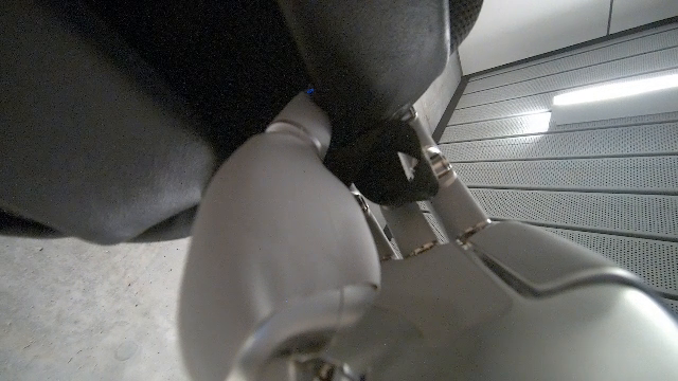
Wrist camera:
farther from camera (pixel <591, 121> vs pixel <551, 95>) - Pixel <551, 95>
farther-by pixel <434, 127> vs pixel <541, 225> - 78.7 cm
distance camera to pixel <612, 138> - 108.0 cm
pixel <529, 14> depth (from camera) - 163.0 cm
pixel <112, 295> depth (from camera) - 62.5 cm
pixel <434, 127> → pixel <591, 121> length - 82.8 cm
